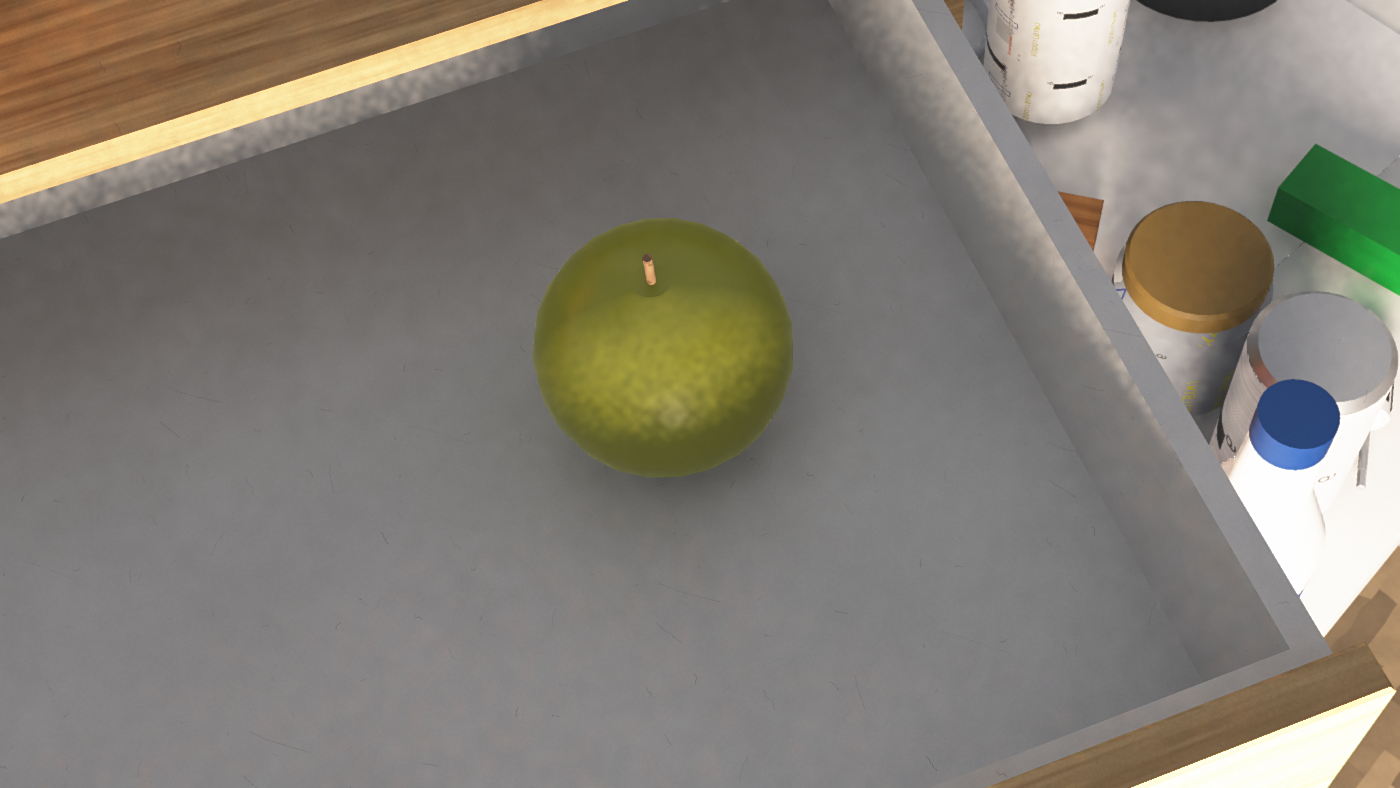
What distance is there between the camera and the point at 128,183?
555 mm

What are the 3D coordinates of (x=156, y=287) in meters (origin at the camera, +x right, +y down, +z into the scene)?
(-0.166, -0.032, 0.541)

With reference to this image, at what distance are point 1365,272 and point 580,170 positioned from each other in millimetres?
564

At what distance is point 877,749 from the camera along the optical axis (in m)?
0.450

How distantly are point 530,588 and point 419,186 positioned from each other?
14.4 cm

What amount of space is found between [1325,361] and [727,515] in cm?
41.4

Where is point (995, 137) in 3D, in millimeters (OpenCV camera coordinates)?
(78, -67, 467)

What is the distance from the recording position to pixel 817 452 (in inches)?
19.47

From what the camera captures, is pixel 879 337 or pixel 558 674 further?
pixel 879 337

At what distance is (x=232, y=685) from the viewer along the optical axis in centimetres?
47.2

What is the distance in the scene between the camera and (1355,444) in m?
0.820

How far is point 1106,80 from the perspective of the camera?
100.4cm

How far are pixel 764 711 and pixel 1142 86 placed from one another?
678mm

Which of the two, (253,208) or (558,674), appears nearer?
(558,674)

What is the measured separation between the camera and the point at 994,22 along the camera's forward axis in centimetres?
98.4

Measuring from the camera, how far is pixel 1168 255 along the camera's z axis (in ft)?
2.823

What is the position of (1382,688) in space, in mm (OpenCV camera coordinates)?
(142, 61, 368)

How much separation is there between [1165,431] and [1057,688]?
0.078 metres

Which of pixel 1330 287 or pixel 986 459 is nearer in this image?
pixel 986 459

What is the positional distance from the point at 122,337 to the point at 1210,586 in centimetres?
32.1

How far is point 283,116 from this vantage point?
555 millimetres

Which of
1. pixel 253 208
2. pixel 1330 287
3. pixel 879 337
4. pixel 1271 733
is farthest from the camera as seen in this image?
pixel 1330 287

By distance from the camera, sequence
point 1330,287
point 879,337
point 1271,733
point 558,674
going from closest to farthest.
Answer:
point 1271,733 < point 558,674 < point 879,337 < point 1330,287
